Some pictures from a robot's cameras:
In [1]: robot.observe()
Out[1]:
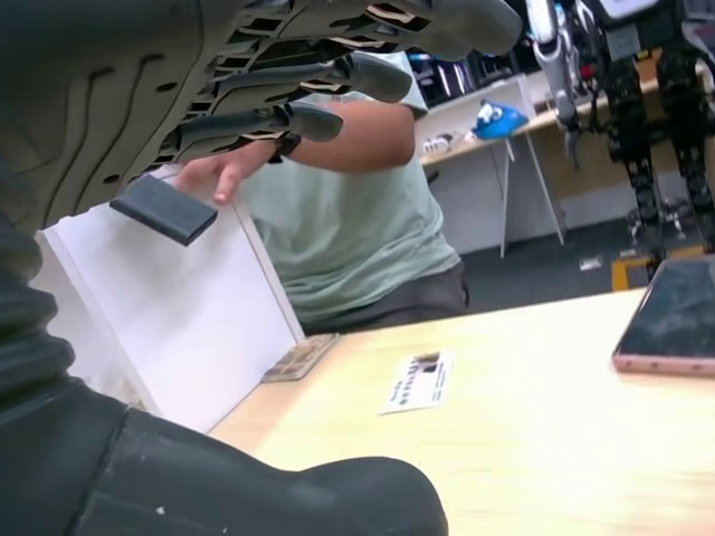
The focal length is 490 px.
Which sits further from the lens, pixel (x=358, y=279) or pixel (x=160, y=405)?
pixel (x=358, y=279)
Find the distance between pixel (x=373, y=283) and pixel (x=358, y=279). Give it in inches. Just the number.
1.1
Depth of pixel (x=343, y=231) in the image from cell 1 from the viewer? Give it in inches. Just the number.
33.9
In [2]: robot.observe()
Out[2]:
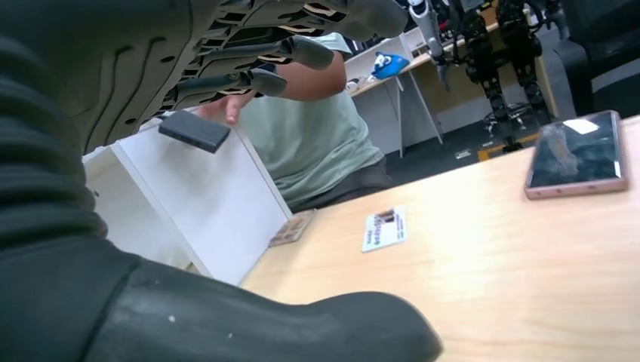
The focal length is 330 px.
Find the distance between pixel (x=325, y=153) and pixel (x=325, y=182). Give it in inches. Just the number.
3.0
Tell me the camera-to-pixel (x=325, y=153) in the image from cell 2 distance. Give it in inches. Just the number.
33.9
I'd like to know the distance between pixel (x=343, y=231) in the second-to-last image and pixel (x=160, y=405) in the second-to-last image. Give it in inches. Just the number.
19.0
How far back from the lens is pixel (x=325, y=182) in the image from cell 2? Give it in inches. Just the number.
33.5
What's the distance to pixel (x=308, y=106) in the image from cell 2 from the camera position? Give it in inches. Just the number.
32.6
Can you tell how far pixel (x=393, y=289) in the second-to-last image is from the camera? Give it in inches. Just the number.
33.8
